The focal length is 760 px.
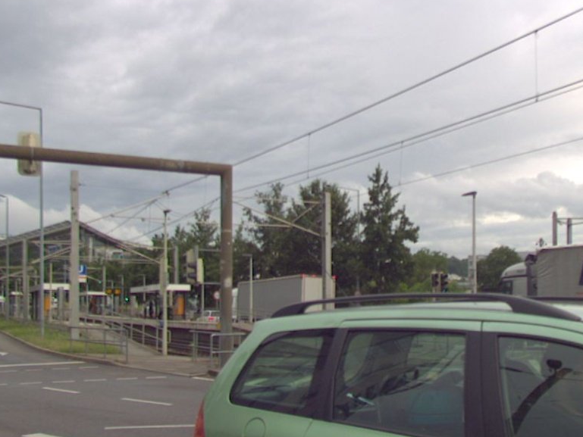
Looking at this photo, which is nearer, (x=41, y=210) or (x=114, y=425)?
(x=114, y=425)

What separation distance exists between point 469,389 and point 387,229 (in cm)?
5389

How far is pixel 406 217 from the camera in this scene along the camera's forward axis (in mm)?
57198

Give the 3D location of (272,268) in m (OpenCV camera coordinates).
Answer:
(-1.85, 4.85, 75.47)

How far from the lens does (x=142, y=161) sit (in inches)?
764

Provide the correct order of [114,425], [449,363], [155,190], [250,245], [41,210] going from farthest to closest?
1. [250,245]
2. [41,210]
3. [155,190]
4. [114,425]
5. [449,363]

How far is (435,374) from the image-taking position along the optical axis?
3.35m

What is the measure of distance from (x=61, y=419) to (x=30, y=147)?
9.29m

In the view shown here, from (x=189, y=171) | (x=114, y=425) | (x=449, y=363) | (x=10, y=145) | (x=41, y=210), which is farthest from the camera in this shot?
(x=41, y=210)

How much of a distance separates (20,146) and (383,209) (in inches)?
1644

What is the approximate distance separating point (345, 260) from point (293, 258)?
22.4 feet

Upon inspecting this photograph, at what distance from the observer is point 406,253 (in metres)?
56.5

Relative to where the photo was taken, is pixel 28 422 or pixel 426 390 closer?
pixel 426 390

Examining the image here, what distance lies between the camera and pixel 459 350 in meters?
2.96

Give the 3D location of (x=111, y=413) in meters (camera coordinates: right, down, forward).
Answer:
(-2.73, 2.88, 11.36)

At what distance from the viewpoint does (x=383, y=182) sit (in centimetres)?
5919

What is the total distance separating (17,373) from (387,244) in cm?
3973

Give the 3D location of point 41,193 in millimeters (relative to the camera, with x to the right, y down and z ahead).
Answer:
(-12209, -1141, 37983)

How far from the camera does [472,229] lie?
2366 centimetres

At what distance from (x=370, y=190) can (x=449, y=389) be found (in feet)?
181

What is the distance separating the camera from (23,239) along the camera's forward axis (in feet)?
199

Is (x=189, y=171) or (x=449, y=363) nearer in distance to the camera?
(x=449, y=363)

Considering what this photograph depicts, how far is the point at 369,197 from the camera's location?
5831 cm
